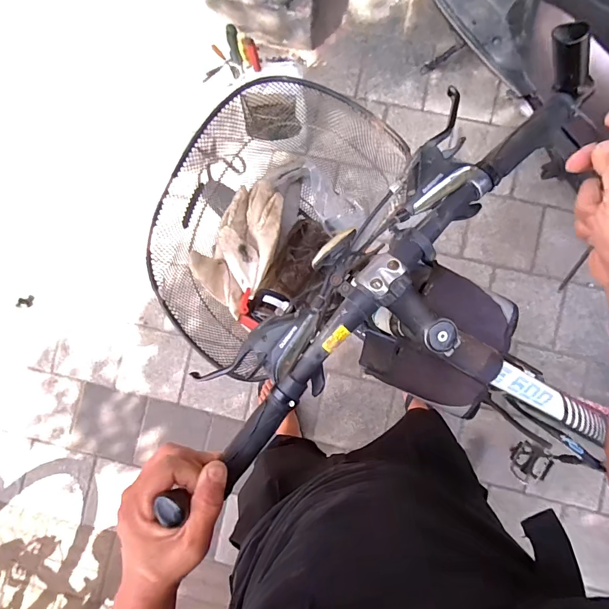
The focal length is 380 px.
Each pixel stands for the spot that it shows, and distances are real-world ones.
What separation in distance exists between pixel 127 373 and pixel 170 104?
125.4 cm

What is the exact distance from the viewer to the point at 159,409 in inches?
54.28

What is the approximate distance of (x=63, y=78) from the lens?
1676 mm

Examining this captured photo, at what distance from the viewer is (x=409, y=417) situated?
2.780 ft

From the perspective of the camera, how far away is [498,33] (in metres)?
1.084

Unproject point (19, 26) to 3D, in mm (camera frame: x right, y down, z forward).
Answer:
(-1177, -1150, 1562)

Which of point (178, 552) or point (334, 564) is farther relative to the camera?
point (178, 552)

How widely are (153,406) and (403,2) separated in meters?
1.723

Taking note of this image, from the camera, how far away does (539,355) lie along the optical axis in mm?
1321

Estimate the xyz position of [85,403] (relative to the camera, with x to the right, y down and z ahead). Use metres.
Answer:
(-0.785, 0.356, 1.357)

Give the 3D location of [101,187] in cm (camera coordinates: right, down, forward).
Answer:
(-93.8, -54.2, 175.0)

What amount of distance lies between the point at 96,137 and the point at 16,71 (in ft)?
1.184

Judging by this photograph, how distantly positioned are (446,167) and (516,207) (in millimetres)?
1139

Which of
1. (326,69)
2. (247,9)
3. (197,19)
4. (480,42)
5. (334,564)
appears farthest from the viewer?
(197,19)

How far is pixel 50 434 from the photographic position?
137.5 centimetres

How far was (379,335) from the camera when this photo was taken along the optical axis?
1.747ft

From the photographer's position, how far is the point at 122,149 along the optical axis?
1799mm

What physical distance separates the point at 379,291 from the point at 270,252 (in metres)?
0.261

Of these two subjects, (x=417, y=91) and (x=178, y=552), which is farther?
(x=417, y=91)

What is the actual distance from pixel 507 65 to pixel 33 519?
2.146 m

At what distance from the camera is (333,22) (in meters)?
1.386

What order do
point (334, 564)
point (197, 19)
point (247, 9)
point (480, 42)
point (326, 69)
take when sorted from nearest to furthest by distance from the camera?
point (334, 564) < point (480, 42) < point (247, 9) < point (326, 69) < point (197, 19)

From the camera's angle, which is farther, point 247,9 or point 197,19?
point 197,19
